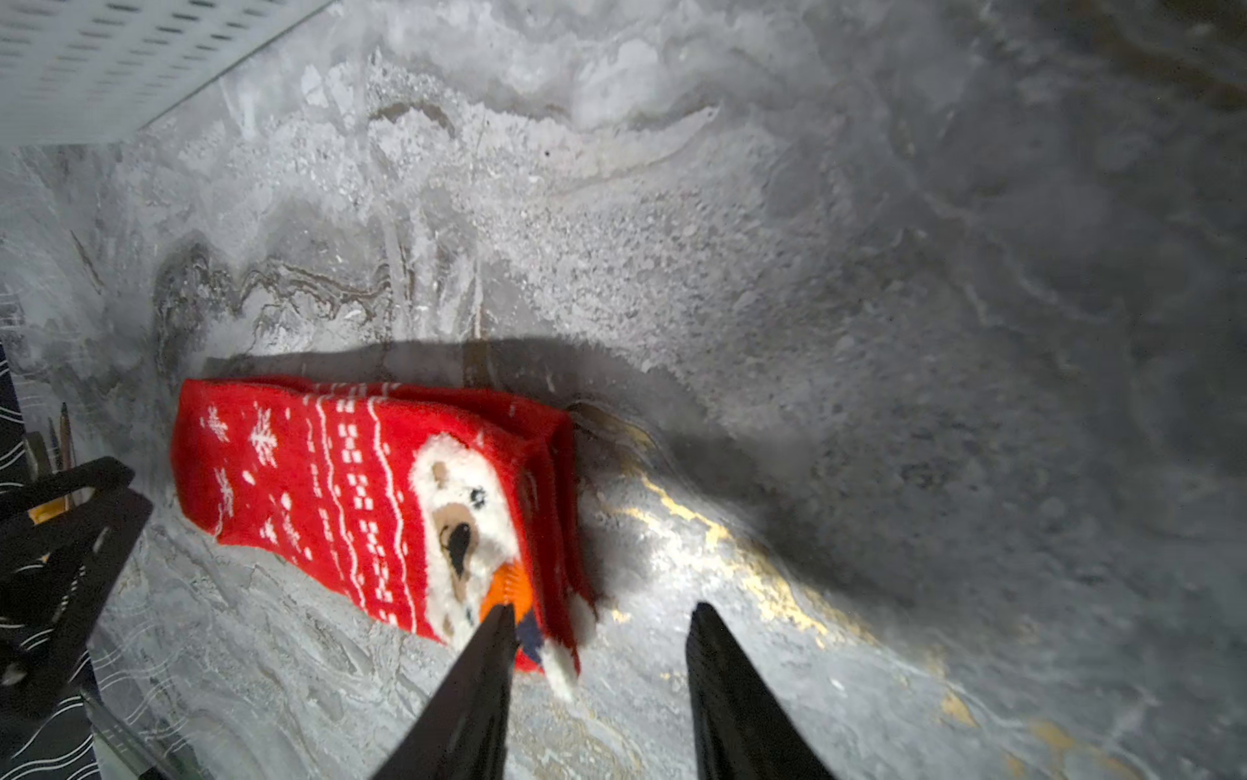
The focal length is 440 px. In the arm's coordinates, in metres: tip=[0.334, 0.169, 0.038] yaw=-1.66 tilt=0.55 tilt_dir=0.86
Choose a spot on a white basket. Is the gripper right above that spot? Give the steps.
White basket: at (101, 63)
Spot straight below the gripper: (658, 564)
Offset right in the image ~ -0.205 m
Offset up in the image ~ 0.147 m
Image right, in the arm's axes = (cos(yaw), sin(yaw)) = (cos(-1.66), sin(-1.66)) = (-0.089, -0.996)
Image up, in the arm's axes = (-sin(yaw), cos(yaw)) = (0.996, -0.089)
Move = offset right * image right + offset up * image up = -0.205 * (-0.089, -0.996) + 0.147 * (0.996, -0.089) = (0.165, 0.191) m
New position = tip + move = (0.334, 0.169) + (0.165, 0.191) = (0.499, 0.360) m
Length of the move = sqrt(0.165**2 + 0.191**2) = 0.252 m
Lined up (within 0.02 m)? 0.252 >= 0.02, so no
